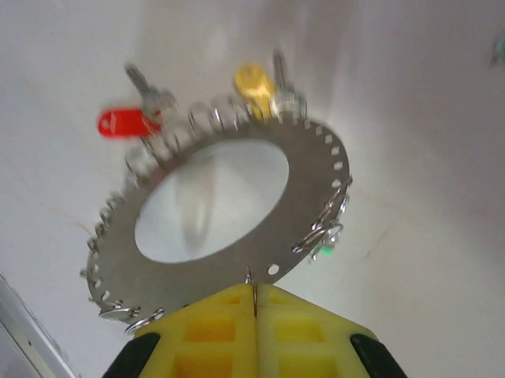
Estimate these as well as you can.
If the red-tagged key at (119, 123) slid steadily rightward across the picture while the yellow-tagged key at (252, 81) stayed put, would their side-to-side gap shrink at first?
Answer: yes
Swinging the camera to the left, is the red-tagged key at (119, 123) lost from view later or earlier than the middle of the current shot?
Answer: later
